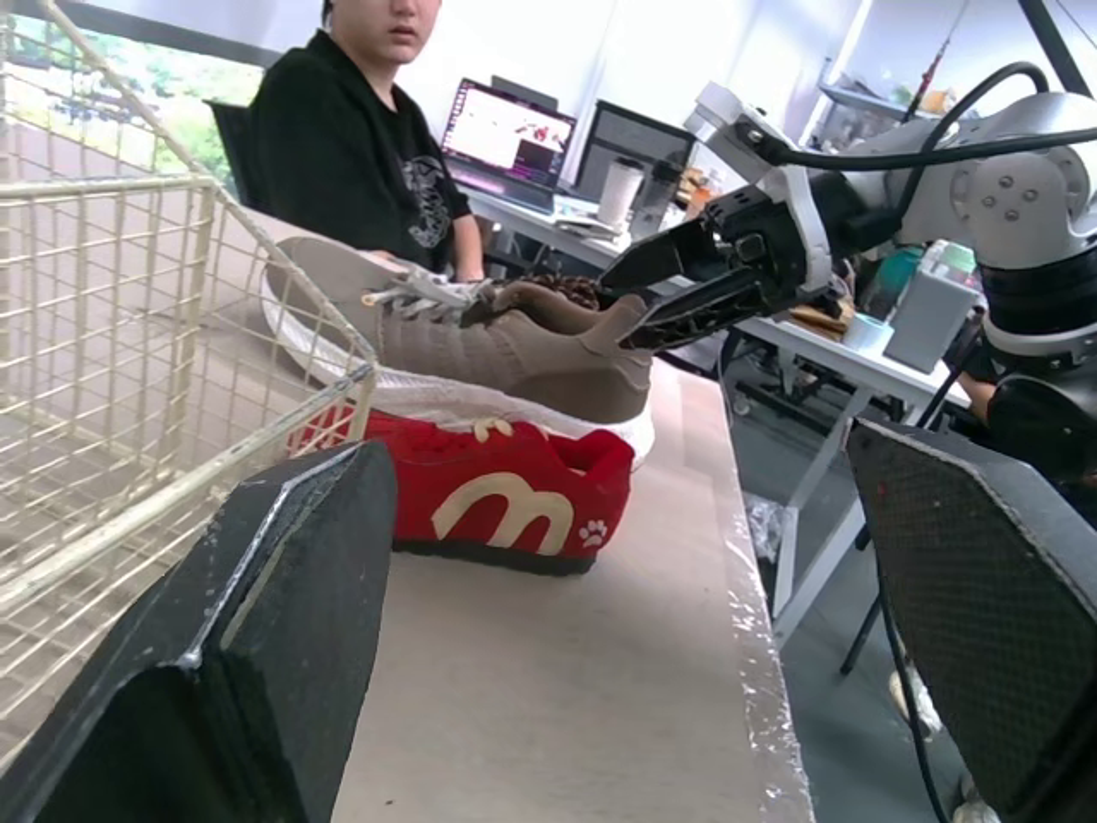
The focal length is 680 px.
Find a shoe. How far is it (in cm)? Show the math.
Position in the image: (497, 492)
Edges: (487, 563), (502, 421)
Span in the image = sqrt((502 - 487)^2 + (563 - 421)^2) = 143 px
Physical span: about 6.5 cm
Distance from the camera = focal length * physical span / span in the image = 680 * 6.5 / 143 = 30.9 cm
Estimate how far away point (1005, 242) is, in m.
0.318
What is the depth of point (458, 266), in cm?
133.1
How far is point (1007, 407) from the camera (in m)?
0.345
